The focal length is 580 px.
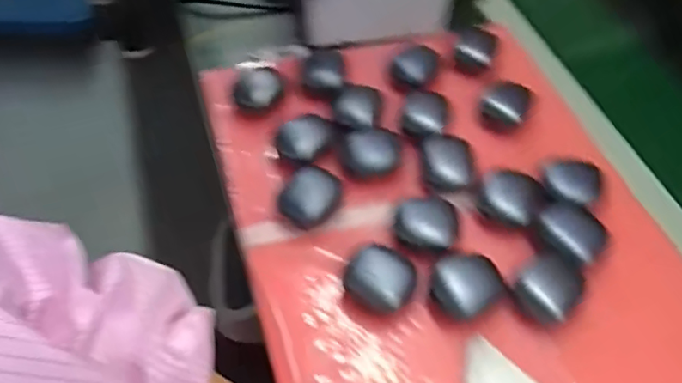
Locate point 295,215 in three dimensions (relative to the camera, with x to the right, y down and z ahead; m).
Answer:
(-0.037, 0.019, 0.479)

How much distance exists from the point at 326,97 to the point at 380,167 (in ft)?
0.345

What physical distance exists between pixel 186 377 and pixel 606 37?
1742 millimetres

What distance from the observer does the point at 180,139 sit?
7.443 feet

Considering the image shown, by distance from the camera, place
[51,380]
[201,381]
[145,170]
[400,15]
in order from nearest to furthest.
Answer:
[51,380]
[201,381]
[400,15]
[145,170]

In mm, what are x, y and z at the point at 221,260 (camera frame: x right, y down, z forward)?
(-193, 111, 934)

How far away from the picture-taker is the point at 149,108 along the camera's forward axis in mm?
2101

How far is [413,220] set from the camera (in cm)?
47.3

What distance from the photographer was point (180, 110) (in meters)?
2.141

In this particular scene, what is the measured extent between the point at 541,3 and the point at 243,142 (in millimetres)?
1463

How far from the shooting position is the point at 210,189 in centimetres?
248.6

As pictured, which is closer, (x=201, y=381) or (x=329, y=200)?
(x=201, y=381)

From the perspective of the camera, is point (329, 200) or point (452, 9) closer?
point (329, 200)

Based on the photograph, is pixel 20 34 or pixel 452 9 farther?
pixel 20 34

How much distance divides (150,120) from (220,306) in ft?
4.657

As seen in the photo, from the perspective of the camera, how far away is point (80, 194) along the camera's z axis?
231.5 cm

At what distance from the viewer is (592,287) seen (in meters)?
0.451

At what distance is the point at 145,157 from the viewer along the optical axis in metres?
2.299

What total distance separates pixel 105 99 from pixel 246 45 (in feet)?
4.924

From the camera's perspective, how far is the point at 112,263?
376 mm

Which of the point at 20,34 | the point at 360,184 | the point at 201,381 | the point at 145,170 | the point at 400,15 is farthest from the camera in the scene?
the point at 145,170

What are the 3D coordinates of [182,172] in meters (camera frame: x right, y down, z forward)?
(-0.655, -0.080, 2.401)

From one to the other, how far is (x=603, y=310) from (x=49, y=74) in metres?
1.836
